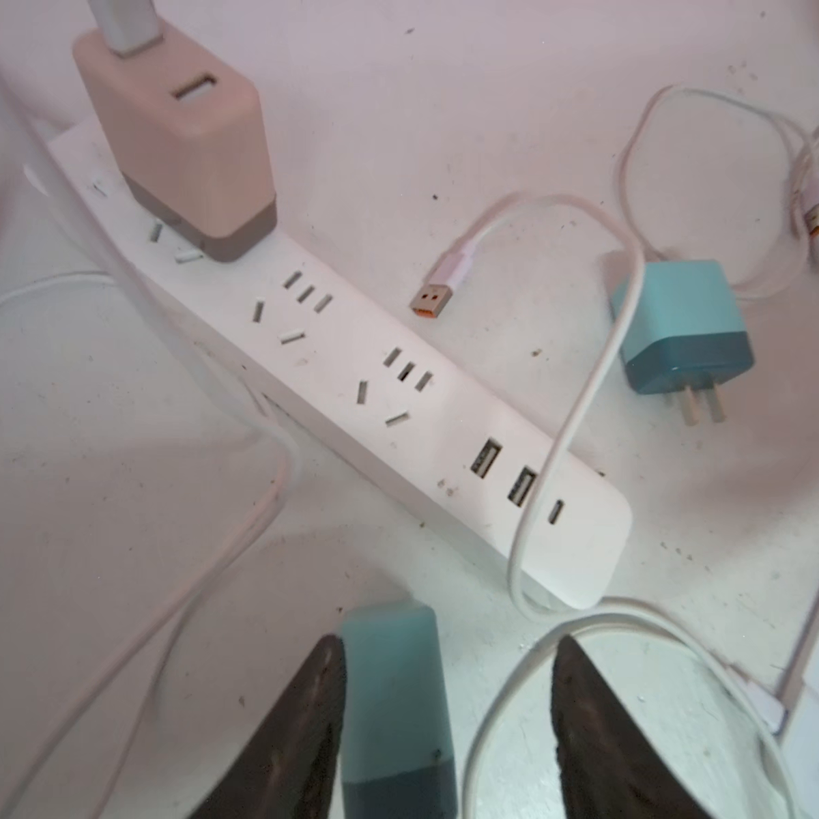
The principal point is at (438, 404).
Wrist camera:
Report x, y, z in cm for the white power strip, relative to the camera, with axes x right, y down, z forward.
(-2.9, -1.0, 14.6)

